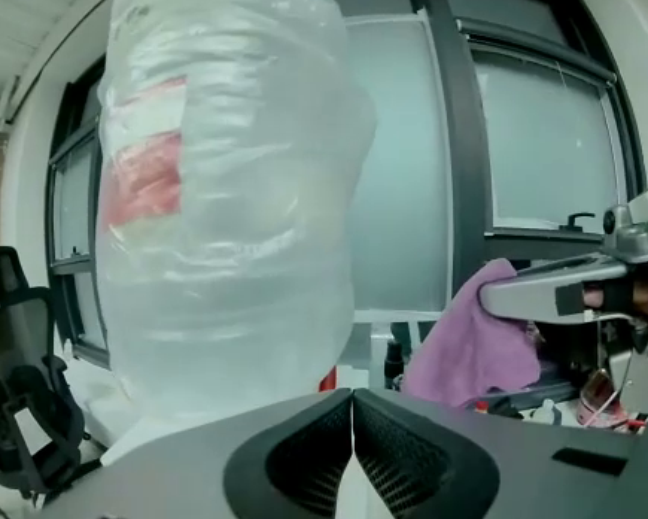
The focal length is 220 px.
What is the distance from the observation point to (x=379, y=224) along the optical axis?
0.725 m

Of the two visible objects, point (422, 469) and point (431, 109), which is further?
point (431, 109)

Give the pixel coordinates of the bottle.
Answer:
(227, 197)

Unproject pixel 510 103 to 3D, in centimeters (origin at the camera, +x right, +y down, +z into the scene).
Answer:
(63.5, -57.7, 56.1)

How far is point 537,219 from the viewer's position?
572 millimetres

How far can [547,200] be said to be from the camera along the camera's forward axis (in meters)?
0.558

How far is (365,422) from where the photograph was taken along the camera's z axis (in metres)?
0.084

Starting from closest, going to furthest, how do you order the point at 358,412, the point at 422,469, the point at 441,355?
the point at 422,469 → the point at 358,412 → the point at 441,355

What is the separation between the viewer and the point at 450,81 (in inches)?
22.08

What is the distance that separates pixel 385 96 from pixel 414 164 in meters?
0.275

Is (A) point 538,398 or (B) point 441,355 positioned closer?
(B) point 441,355

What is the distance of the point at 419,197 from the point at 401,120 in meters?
0.279

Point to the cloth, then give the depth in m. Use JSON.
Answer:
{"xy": [480, 334], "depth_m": 0.142}

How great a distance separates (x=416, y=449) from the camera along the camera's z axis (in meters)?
0.055

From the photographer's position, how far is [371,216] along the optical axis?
2.392 feet

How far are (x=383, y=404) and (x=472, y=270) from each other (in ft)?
2.195

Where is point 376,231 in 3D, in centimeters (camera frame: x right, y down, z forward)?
(17.1, -9.3, 73.0)

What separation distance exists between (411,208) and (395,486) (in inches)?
29.03

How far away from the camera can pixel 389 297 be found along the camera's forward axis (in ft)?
2.412
